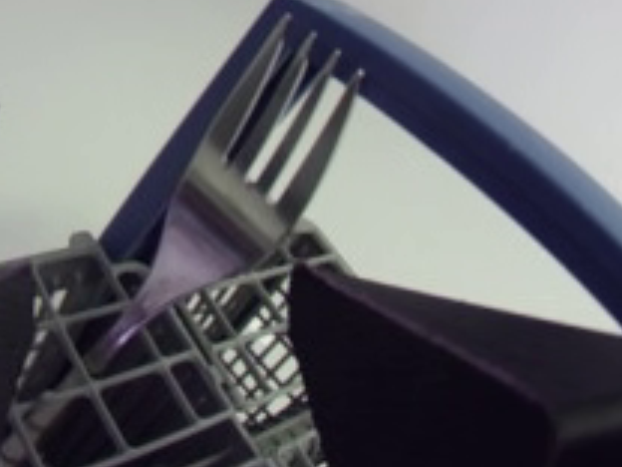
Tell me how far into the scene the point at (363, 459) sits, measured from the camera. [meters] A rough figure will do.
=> The depth is 0.10 meters.
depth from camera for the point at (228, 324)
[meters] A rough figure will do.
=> I'd say 0.18 meters.
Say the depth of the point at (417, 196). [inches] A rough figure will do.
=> Maybe 22 inches.
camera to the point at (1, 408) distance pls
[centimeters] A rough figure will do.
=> Depth: 11 centimeters.
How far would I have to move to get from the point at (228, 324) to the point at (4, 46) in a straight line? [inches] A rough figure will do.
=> The distance is about 12 inches.
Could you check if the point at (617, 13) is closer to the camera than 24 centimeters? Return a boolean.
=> False
